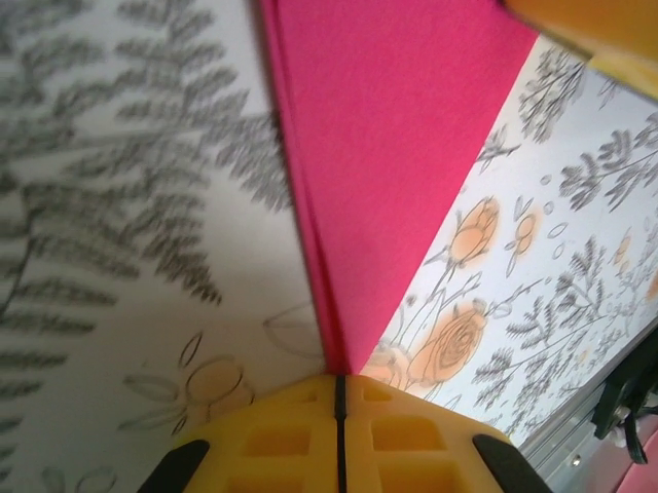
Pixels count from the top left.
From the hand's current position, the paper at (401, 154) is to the right.
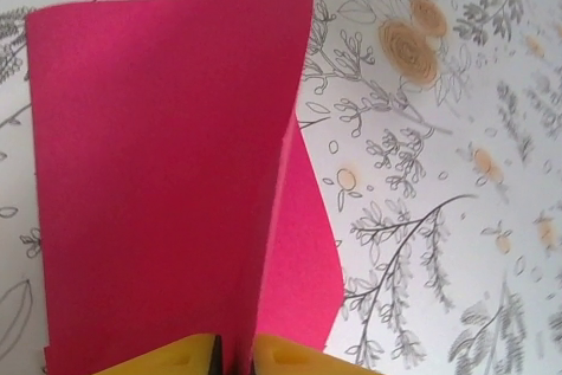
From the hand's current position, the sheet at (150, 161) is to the left.
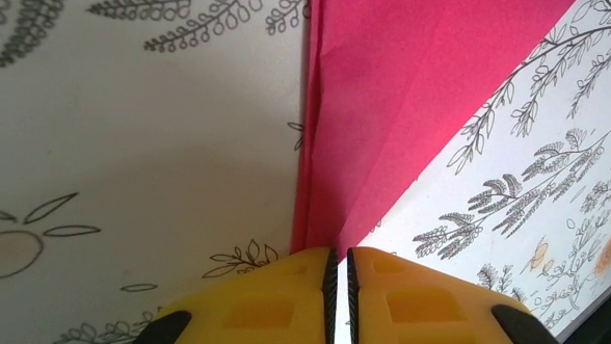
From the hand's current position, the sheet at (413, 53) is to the right.
